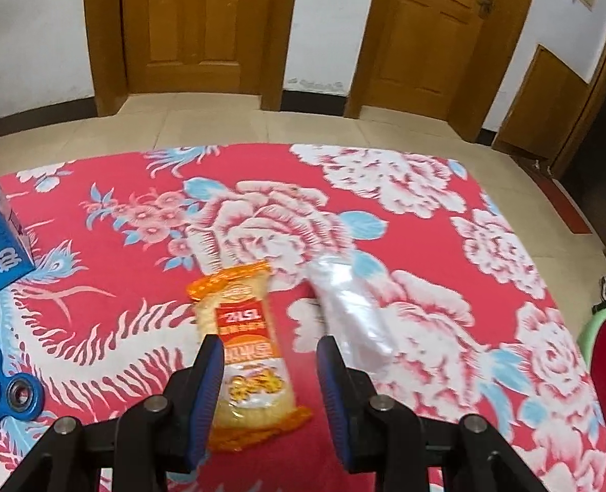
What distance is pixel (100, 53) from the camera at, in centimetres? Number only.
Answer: 110.4
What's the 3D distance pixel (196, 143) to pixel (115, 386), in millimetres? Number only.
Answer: 1289
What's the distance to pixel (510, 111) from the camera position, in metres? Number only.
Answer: 1.673
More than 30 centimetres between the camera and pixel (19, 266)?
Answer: No.
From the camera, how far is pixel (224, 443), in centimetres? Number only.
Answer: 11.9
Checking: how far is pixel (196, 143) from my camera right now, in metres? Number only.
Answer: 1.257
